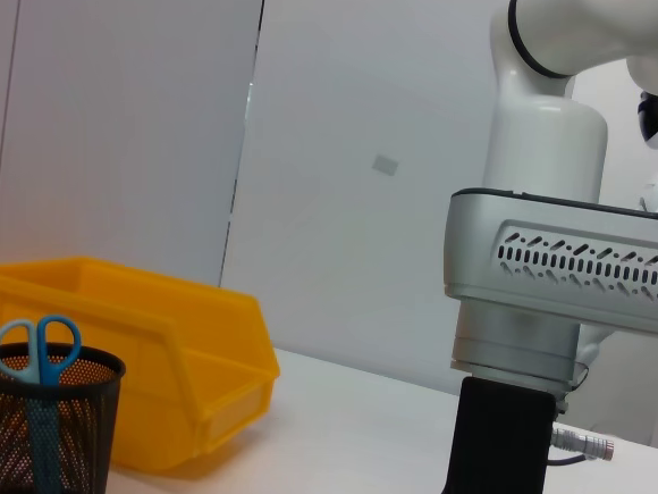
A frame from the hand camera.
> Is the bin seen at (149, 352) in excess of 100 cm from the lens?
No
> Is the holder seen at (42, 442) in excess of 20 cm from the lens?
Yes
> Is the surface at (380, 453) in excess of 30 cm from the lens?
Yes
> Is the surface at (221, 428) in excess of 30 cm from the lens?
Yes
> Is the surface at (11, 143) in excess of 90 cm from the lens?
No
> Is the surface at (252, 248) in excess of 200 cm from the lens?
No
